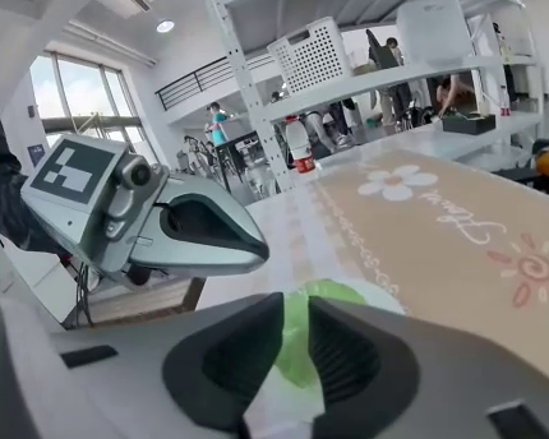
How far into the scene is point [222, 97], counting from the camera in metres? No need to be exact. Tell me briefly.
About 5.3 m.

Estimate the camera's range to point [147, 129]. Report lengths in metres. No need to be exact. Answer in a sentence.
It's 4.7 m away.

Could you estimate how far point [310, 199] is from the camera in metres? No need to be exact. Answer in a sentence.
Its depth is about 0.5 m.

